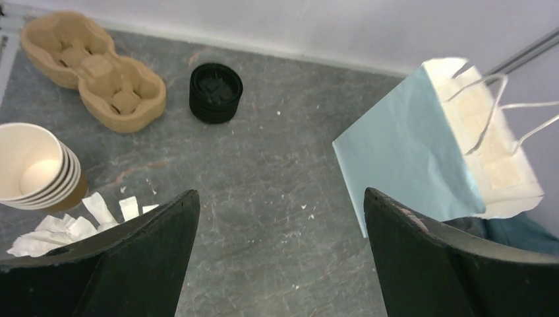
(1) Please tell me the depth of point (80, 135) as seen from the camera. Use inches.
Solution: 18.4 in
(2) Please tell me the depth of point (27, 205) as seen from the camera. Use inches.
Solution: 12.7 in
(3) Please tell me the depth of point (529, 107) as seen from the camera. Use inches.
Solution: 29.8 in
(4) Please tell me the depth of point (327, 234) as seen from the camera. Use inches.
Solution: 21.6 in
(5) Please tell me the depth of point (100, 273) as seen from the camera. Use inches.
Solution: 2.7 in
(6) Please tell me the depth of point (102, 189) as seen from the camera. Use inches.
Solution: 17.7 in
